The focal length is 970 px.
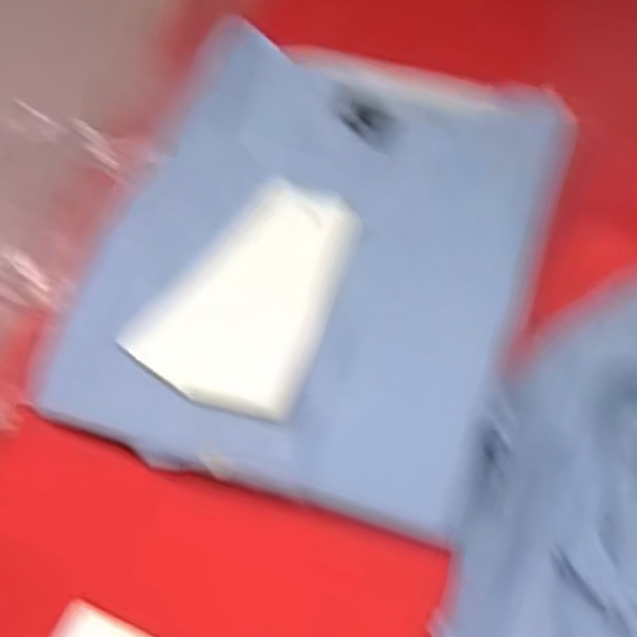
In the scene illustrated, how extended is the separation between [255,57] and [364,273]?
145 millimetres

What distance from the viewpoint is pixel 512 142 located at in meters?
0.519

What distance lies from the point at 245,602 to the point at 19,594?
10.1 centimetres

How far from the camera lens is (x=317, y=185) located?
1.639ft

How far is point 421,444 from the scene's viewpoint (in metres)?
0.439

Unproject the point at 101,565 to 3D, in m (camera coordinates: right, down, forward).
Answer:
(-0.100, 0.114, 0.448)

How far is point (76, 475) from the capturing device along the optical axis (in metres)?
0.459

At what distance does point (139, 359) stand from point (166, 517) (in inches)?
2.97

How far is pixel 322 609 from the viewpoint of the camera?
0.443 metres

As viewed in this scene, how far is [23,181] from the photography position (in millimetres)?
552

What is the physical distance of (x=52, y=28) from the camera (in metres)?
0.627

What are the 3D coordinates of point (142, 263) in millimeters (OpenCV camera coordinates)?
(-86, -26, 474)

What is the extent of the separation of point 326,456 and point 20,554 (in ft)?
0.477

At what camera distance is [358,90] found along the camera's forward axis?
0.534 metres

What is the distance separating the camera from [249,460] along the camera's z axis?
436 mm

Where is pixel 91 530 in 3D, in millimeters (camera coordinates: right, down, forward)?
(-105, 99, 452)
